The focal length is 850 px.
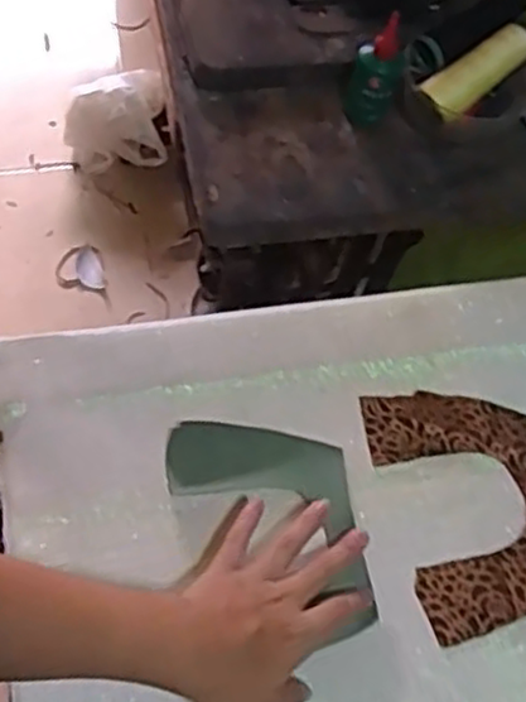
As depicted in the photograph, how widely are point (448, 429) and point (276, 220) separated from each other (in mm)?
228

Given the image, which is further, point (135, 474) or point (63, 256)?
point (63, 256)

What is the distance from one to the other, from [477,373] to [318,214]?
0.191m

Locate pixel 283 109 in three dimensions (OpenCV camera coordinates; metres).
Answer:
(0.021, -0.232, 0.804)

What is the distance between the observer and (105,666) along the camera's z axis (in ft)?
1.498

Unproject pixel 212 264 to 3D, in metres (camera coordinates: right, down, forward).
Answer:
(-0.067, -0.116, 1.129)

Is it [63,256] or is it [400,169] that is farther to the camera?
[63,256]

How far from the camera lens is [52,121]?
172.8cm

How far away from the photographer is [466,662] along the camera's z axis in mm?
596

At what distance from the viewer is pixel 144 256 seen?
5.384ft

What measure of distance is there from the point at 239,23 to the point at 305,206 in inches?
8.17

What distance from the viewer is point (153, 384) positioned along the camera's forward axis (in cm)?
64.5

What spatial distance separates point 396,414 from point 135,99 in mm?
1109

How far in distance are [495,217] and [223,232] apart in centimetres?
24.7

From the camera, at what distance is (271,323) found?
2.236ft

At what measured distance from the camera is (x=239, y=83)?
0.805m

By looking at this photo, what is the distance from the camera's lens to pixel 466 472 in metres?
0.651

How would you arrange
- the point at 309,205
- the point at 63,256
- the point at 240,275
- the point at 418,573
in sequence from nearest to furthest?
1. the point at 418,573
2. the point at 309,205
3. the point at 240,275
4. the point at 63,256

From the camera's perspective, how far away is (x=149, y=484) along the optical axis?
0.621m

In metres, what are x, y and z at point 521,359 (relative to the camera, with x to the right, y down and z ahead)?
(0.195, 0.002, 0.692)

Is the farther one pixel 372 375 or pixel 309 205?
pixel 309 205

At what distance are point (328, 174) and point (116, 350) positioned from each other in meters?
0.265

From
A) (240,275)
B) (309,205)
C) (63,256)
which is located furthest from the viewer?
(63,256)
